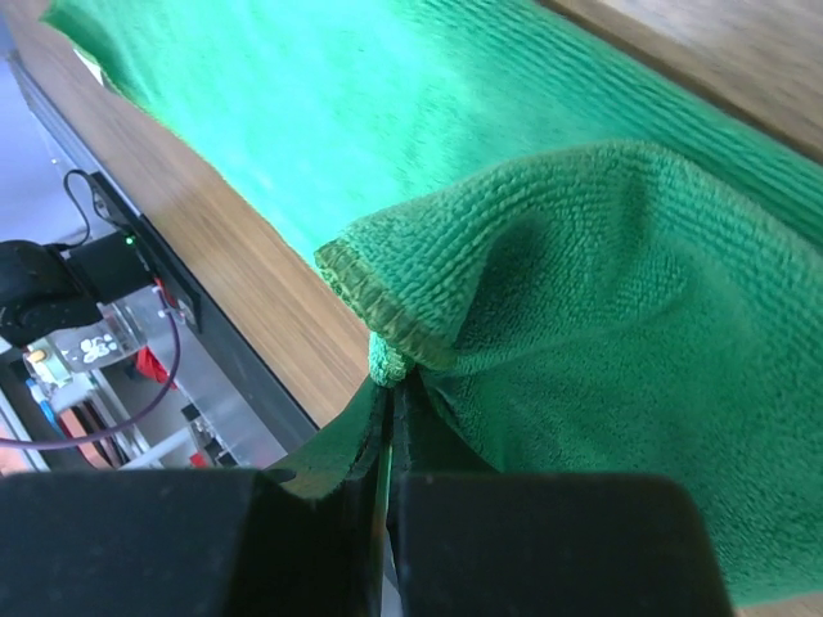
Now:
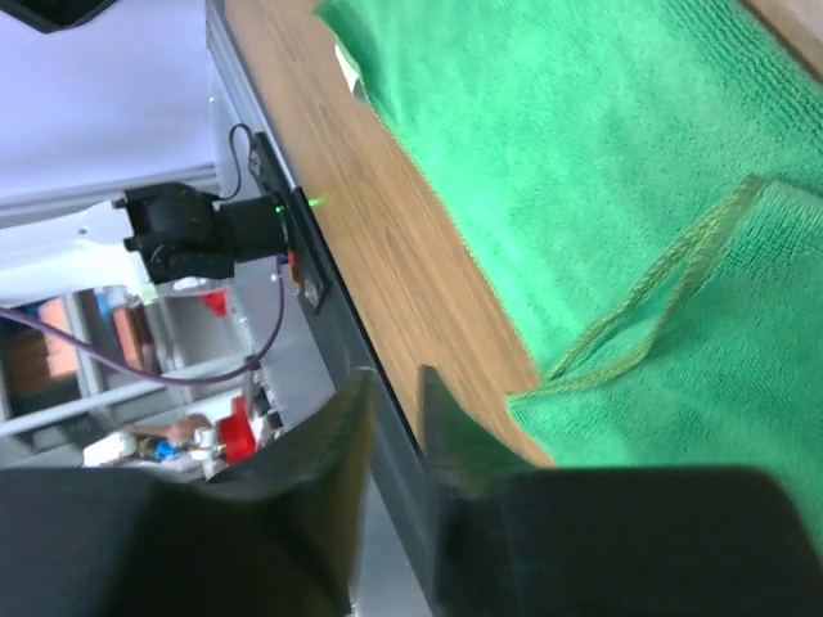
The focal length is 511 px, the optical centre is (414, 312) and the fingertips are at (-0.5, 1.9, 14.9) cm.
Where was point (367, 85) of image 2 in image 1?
[110, 75]
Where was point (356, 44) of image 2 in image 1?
[91, 39]
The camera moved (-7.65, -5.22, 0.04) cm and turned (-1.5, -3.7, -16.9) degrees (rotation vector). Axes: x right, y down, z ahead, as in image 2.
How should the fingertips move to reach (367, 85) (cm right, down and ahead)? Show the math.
In image 1: (110, 75)
Lens distortion: small
With the camera's turn undone = (110, 75) rotated by (1.5, 3.7, 16.9) degrees = (230, -6)
Parallax in x = 230 − 367 = -137 px
Pixels from centre = 230 − 414 = -184 px
Depth = (focal length × move right − pixels from centre × move ahead) / parallax = (511 × (-7.65) − (-184) × 0.04) / (-137) = (-3909.15 − (-7.36)) / (-137) = -3901.79 / (-137) = 28.5 cm
Right of the camera = (x − centre x) × depth / focal length = (367 − 414) × 28.5 / 511 = -2.6 cm
Down from the camera = (y − centre y) × depth / focal length = (85 − 312) × 28.5 / 511 = -12.7 cm
Offset = (right, down, depth) − fingertips = (-2.6, -12.7, 28.5) − (-0.5, 1.9, 14.9) = (-2.1, -14.6, 13.6) cm
Between the fingers? no
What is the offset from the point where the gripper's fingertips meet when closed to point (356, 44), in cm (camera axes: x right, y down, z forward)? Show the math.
In image 1: (91, 39)
Lens distortion: small
With the camera's turn undone = (91, 39) rotated by (1.5, 3.7, 16.9) degrees = (222, -46)
Parallax in x = 222 − 356 = -134 px
Pixels from centre = 222 − 414 = -192 px
Depth = (focal length × move right − pixels from centre × move ahead) / parallax = (511 × (-7.65) − (-192) × 0.04) / (-134) = (-3909.15 − (-7.68)) / (-134) = -3901.47 / (-134) = 29.1 cm
Right of the camera ≈ -3.3 cm
Down from the camera ≈ -15.5 cm
Offset = (right, down, depth) − fingertips = (-3.3, -15.5, 29.1) − (-0.5, 1.9, 14.9) = (-2.8, -17.4, 14.2) cm
Between the fingers? no
